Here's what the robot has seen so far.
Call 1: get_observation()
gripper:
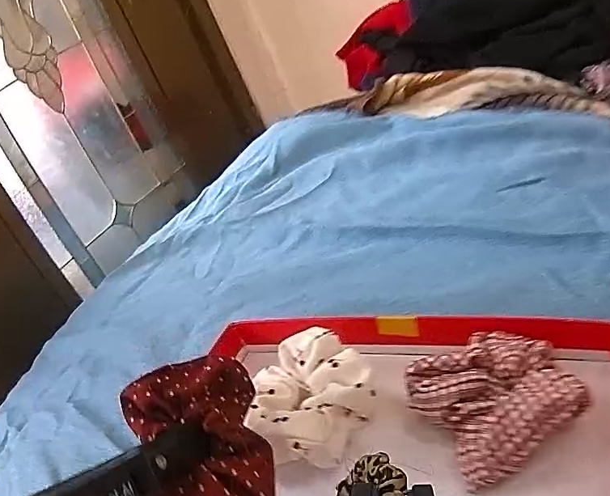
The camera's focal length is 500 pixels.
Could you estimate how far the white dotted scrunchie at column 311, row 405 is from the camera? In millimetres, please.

around 250mm

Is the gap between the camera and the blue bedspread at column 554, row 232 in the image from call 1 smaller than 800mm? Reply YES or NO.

YES

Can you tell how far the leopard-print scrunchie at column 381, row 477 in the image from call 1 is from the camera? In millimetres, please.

around 115mm

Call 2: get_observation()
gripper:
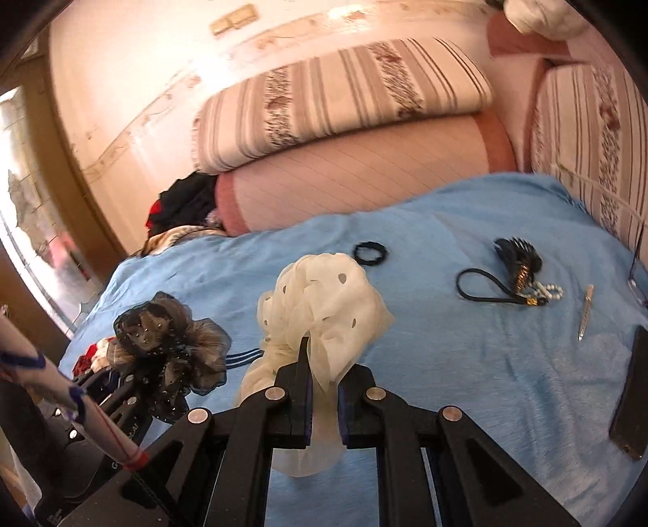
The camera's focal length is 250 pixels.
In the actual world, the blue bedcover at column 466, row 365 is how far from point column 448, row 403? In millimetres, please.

around 44mm

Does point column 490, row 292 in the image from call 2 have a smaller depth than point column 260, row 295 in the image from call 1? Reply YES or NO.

YES

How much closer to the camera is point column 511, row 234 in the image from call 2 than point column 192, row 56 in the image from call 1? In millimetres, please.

775mm

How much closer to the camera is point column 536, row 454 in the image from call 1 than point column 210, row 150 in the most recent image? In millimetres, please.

309mm

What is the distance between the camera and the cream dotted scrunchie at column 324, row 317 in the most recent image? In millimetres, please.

around 101mm

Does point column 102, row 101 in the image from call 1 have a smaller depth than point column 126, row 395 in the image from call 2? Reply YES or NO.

NO

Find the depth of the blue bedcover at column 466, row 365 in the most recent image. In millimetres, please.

around 202mm

